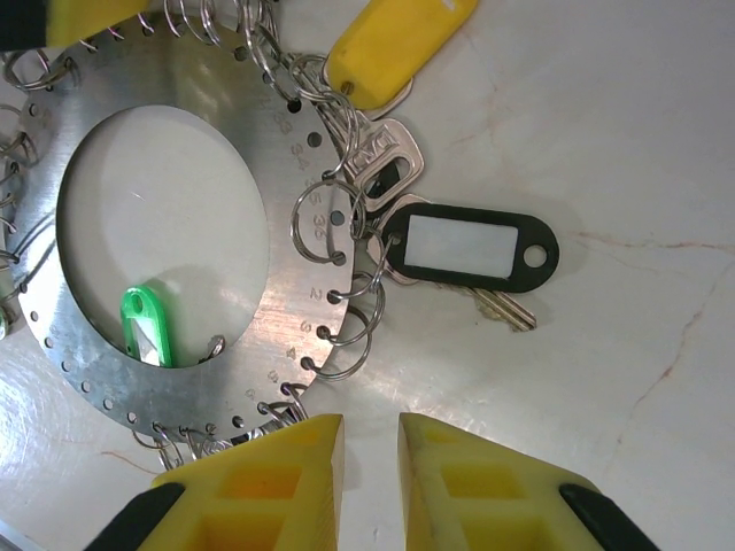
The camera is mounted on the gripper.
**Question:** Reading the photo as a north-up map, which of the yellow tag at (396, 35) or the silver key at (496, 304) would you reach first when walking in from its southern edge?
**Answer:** the silver key

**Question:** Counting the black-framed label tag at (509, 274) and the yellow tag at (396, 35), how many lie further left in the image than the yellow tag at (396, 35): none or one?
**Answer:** none

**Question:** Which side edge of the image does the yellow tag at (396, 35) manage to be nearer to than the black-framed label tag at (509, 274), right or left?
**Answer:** left

